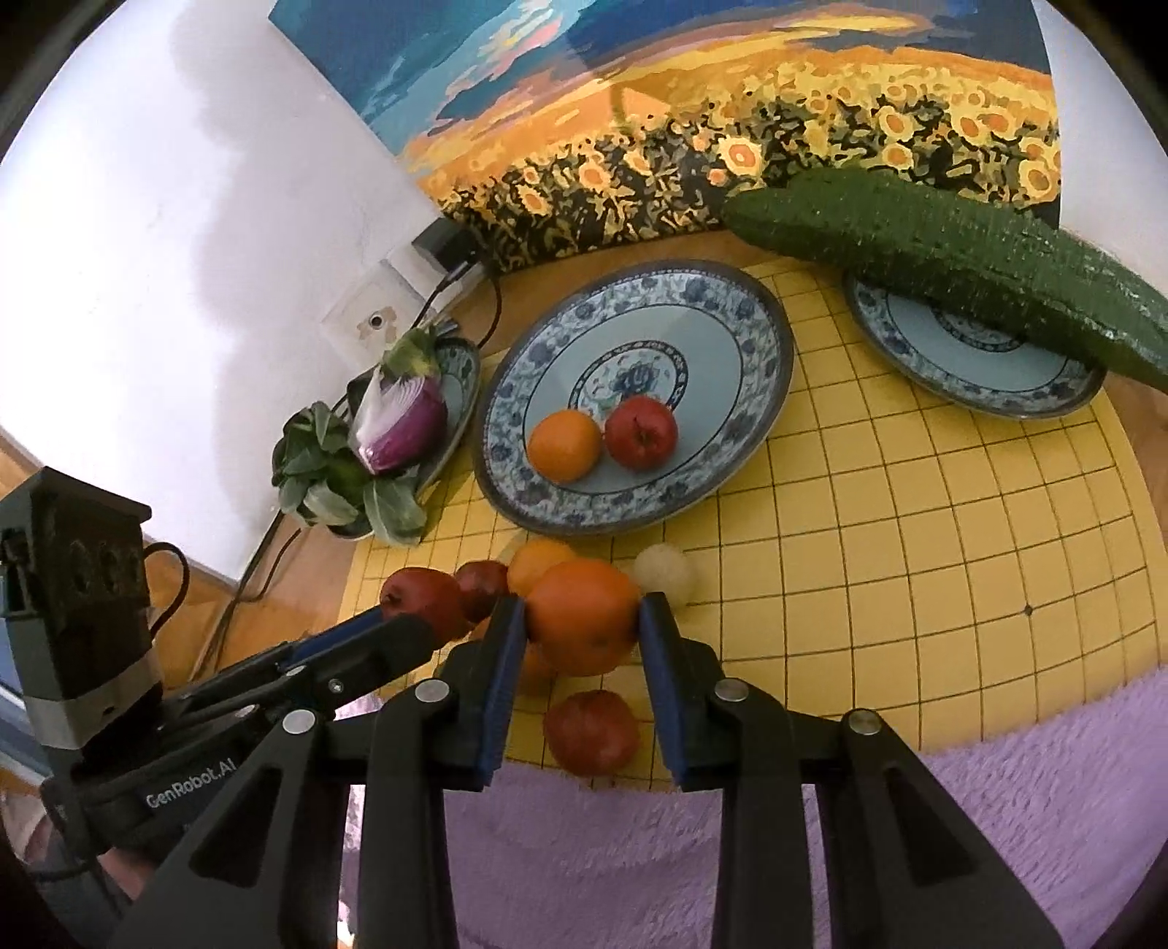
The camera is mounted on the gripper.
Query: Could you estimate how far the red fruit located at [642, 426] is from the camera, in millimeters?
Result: 179 mm.
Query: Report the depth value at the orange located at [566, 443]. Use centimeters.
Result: 19.6 cm.
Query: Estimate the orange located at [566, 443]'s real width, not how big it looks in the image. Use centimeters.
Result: 3.4 cm.
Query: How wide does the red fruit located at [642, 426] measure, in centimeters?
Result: 3.0 cm.
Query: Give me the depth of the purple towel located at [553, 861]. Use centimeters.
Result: 12.6 cm.
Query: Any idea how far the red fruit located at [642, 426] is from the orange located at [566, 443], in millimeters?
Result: 36 mm.
